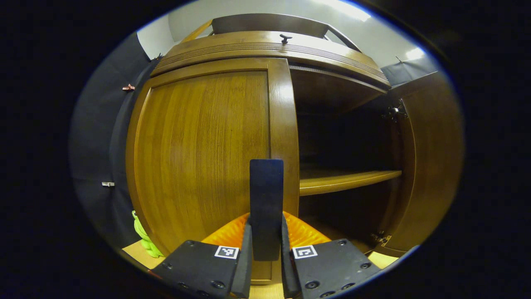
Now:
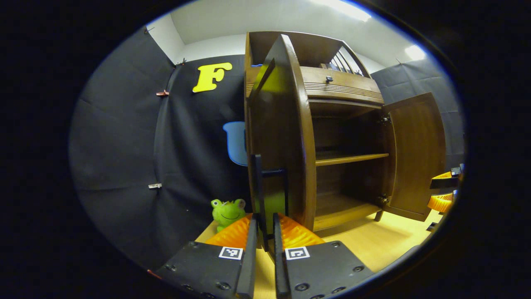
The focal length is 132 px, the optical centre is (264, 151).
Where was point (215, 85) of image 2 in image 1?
hidden
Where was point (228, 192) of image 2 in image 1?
hidden
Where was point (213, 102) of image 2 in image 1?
hidden
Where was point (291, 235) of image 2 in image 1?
on the gripper
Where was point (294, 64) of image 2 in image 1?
moved
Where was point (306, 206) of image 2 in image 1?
moved
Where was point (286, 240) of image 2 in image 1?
on the gripper
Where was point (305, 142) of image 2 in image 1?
moved
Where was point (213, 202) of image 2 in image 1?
[135, 213]
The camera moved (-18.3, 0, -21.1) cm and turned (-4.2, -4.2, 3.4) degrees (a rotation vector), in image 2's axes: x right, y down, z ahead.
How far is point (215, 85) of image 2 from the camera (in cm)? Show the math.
Same point in image 1: hidden, so can't triangulate
Depth ~ 78.1 cm
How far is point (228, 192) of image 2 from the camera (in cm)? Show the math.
Same point in image 1: hidden, so can't triangulate
Depth ~ 79.6 cm
